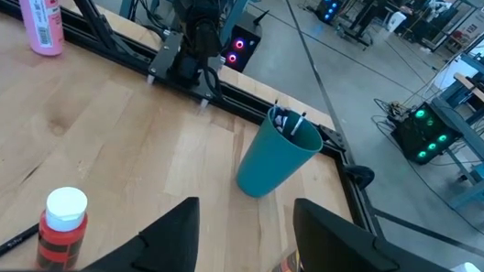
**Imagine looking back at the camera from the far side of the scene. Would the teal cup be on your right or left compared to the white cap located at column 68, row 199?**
left

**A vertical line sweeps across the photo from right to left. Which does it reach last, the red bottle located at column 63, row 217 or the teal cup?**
the red bottle

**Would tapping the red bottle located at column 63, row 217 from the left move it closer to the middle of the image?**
yes

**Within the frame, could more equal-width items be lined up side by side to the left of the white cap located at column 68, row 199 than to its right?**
no

